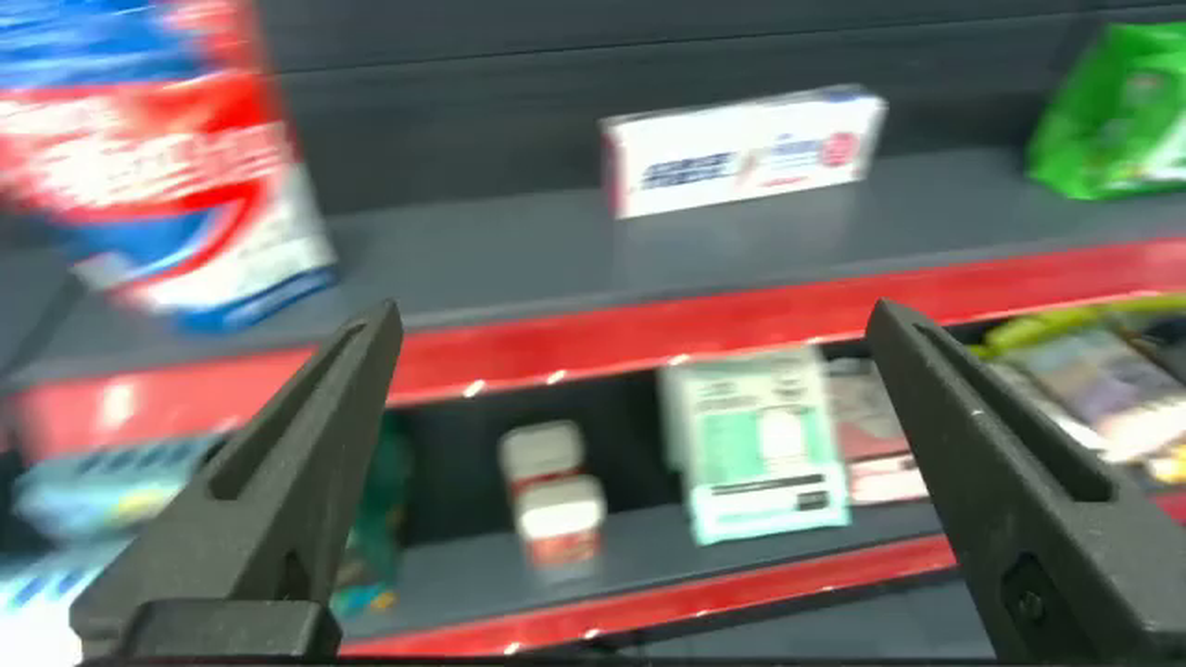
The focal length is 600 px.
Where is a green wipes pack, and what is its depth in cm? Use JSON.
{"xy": [751, 441], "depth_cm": 69.8}
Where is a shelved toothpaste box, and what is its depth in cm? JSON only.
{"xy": [701, 156], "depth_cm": 41.0}
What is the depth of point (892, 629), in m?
1.01
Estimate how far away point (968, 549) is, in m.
0.10
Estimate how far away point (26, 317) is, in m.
0.38
